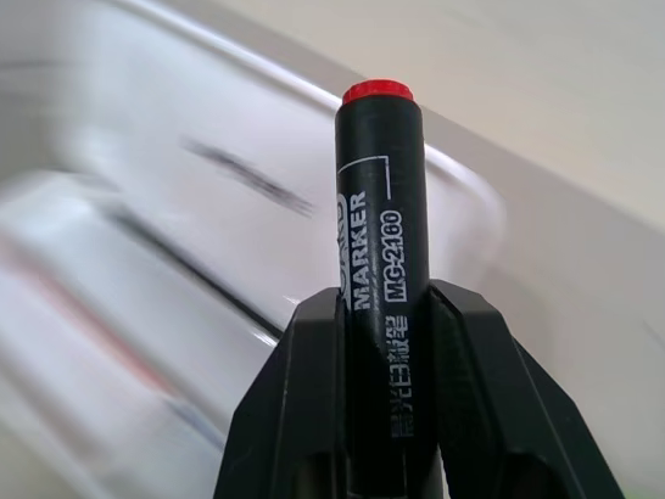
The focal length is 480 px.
(1) Tell me the distance from the viewpoint to the red marker near (376, 285). I need it in centimeters. Roughly is fine. Number only.
Solution: 9
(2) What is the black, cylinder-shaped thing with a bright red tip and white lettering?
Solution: It is a whiteboard marker.
(3) Find the real distance, not the image one, between pixel (151, 365) and the red marker near (376, 285). I need it in centimeters. Roughly is fine. Number only.
Solution: 15
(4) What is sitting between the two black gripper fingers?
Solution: A black marker with a red end is held between the two gripper fingers.
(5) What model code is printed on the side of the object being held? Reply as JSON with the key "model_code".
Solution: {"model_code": "MG-2160"}
